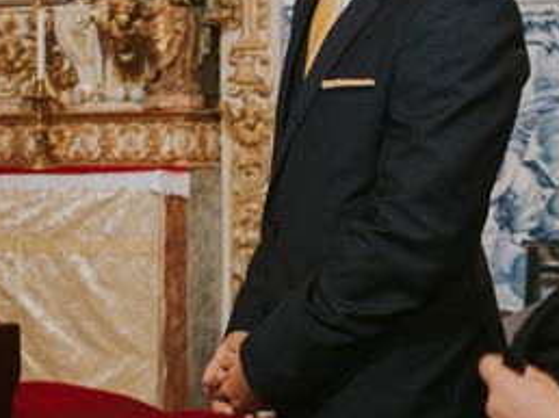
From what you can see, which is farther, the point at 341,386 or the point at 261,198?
the point at 261,198

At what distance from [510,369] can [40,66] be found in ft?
15.5

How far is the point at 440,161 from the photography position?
2.13 meters

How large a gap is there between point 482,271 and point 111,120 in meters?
4.12

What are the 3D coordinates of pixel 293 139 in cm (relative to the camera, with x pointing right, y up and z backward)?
(2, 11, -232)

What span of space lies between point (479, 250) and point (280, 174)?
0.34m

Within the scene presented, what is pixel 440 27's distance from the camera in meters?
2.16

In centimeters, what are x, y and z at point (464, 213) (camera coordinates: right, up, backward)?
(26, -1, -215)

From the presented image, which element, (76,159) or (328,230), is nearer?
(328,230)

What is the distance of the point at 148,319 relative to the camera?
19.7 ft

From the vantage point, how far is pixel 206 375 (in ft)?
7.77

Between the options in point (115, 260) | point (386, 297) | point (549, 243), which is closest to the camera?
point (386, 297)

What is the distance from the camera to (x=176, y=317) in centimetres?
609

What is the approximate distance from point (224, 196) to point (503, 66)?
423 cm

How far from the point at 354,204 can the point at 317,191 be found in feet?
0.22

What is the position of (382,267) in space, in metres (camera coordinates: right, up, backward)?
(0.14, -0.08, -2.13)

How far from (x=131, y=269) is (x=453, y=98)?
398cm

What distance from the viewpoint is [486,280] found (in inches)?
94.6

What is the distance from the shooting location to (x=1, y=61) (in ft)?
22.4

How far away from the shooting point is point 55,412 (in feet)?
13.2

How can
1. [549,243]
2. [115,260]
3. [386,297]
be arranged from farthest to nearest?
[115,260], [549,243], [386,297]

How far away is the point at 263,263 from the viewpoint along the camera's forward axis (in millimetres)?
2386

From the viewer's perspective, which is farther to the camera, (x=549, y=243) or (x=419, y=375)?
(x=549, y=243)
